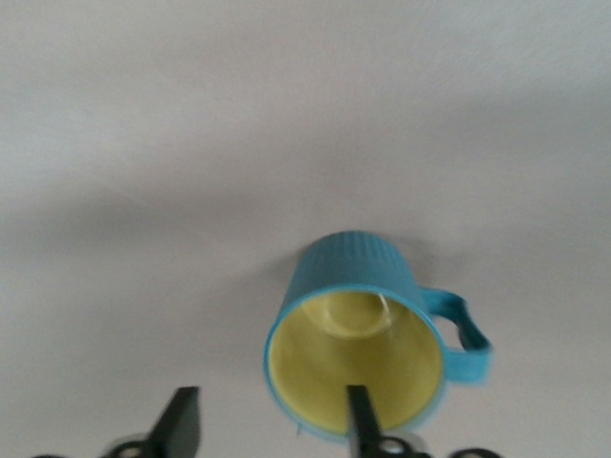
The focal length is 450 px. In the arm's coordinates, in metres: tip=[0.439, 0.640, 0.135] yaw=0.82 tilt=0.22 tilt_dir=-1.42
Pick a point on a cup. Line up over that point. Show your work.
Cup: at (358, 340)
Going straight down, the gripper lands at: (311, 274)
Error right in the image ≈ 0.032 m
Error up in the image ≈ -0.037 m
Image right, in the arm's axes = (cos(yaw), sin(yaw)) = (cos(0.82), sin(0.82)) = (0.682, 0.731)
Image up, in the arm's axes = (-sin(yaw), cos(yaw)) = (-0.731, 0.682)
Move = error right × image right + error up × image up = 0.032 × (0.682, 0.731) + (-0.037) × (-0.731, 0.682) = (0.049, -0.002) m
Target = tip + move = (0.439, 0.640) + (0.049, -0.002) = (0.488, 0.638) m
Distance to move = √(0.049² + (-0.002)²) = 0.049 m
Lined up before moving (within 0.02 m)? 0.049 ≥ 0.02, so no
